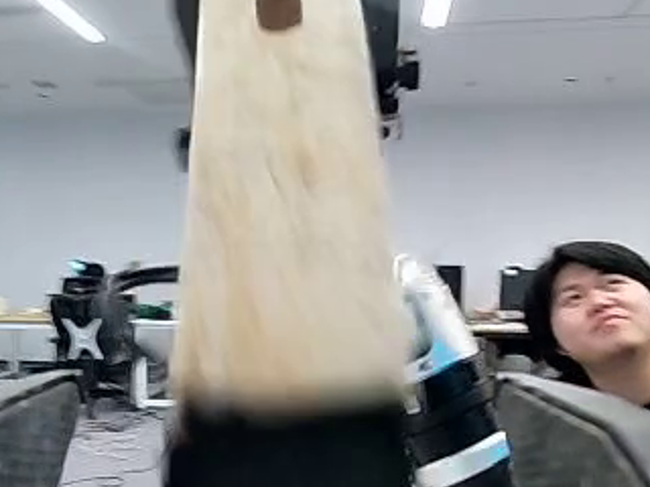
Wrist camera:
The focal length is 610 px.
Q1. Based on this photo, what's the distance between the point at (323,92) and the point at (295,155), in inches?
A1. Somewhere around 0.8 inches.

Q2. Tell me how far into the scene the point at (279,78) sits, measured from the camera. [inches]
A2. 5.9 inches from the camera.

Q3. How far does the camera sit from the point at (624,307), in inches?
A3. I'd say 38.5 inches.

Q4. Check if the point at (549,331) is closer to camera than the point at (315,281).
A4. No

Q5. What distance separates the point at (295,155) from the camera, in inches?
A5. Estimated at 5.4 inches.

Q6. Between the point at (323,92) and the point at (610,473), which is at greater depth?
A6. My answer is the point at (323,92).

